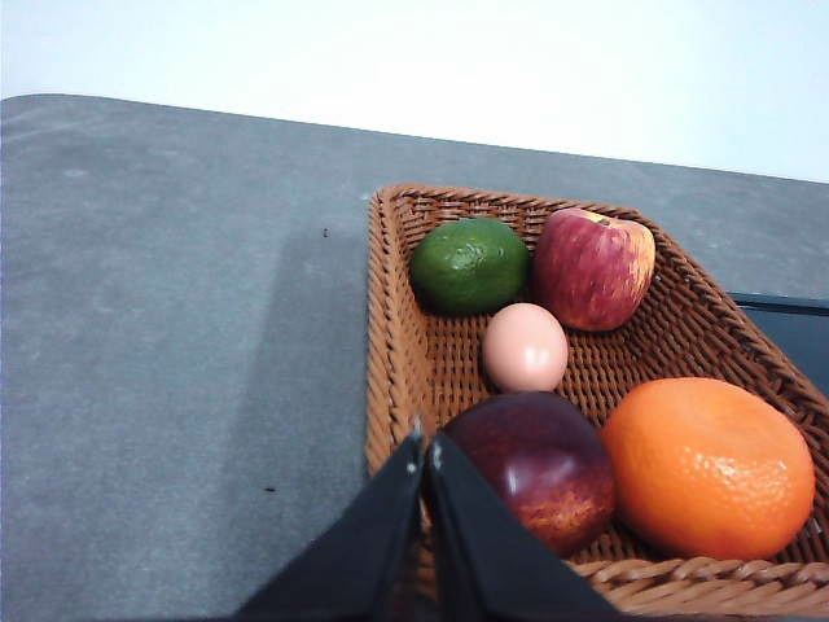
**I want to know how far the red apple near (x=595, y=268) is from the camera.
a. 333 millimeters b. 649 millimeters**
a. 333 millimeters

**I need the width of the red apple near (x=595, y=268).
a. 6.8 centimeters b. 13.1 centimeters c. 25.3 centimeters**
a. 6.8 centimeters

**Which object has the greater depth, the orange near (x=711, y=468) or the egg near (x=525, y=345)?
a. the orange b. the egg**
b. the egg

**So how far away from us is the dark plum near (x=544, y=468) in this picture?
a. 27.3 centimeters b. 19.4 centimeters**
b. 19.4 centimeters

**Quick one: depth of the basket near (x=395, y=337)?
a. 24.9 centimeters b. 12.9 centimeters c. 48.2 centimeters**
a. 24.9 centimeters

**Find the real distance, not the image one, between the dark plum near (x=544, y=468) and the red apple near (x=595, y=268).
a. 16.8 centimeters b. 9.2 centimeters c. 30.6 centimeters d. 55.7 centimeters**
a. 16.8 centimeters

